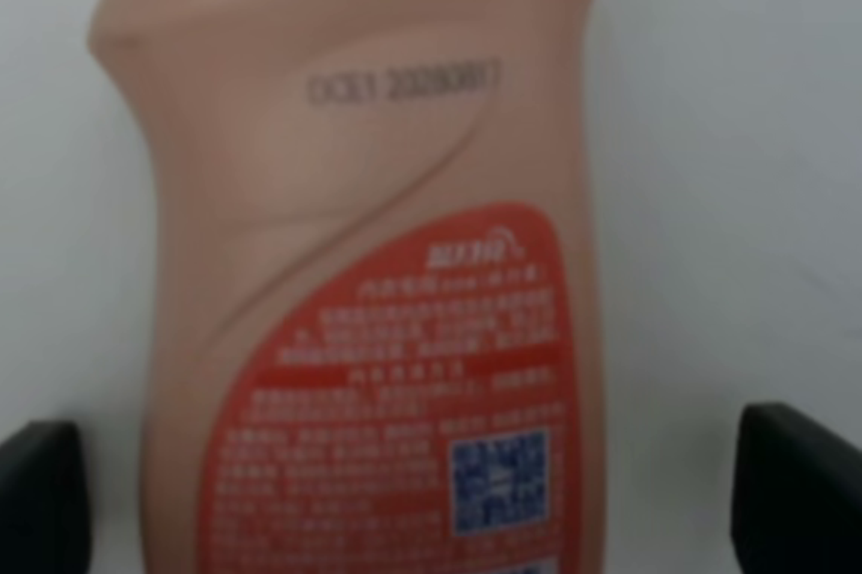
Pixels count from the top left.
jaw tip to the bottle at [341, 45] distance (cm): 6
